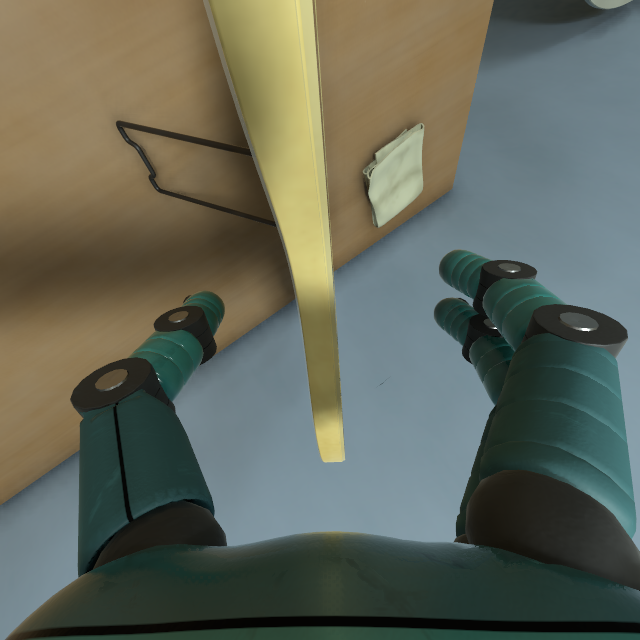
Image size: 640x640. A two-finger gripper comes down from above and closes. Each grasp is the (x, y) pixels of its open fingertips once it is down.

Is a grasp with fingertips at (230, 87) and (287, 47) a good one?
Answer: No

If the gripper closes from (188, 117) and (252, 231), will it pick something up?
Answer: Yes

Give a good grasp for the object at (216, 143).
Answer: [[192, 111], [248, 233]]

